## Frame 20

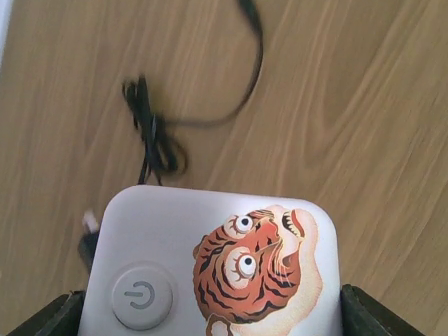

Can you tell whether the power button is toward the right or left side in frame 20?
left

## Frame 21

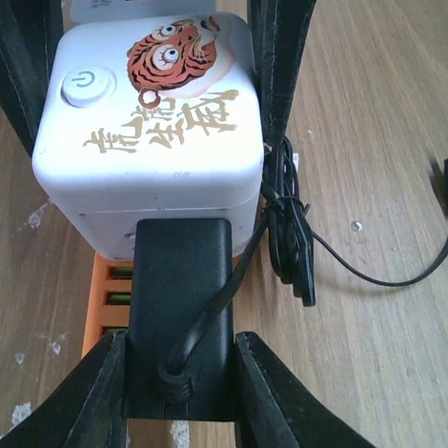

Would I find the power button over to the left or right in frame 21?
left

